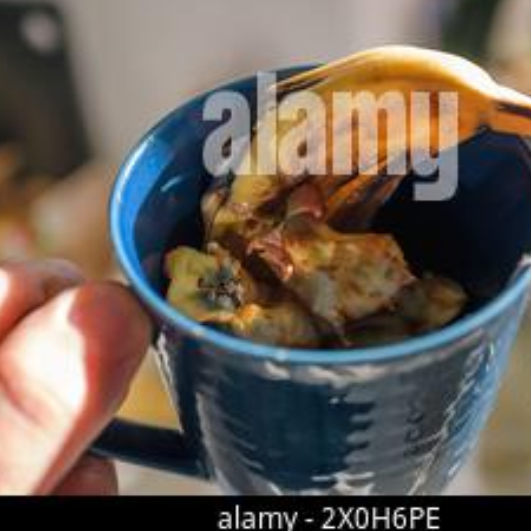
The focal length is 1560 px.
The estimated depth of the blue ceramic mug from the camera is 32.7 centimetres.
The actual distance between the mug rim at 317,355 and the point at 326,407 is close to 1.5 centimetres.
The distance between the lens and the mug rim is 32.3 centimetres.
A string stretched from the blue ceramic mug at 331,388 to the point at 378,71 would measure 7.2 centimetres.
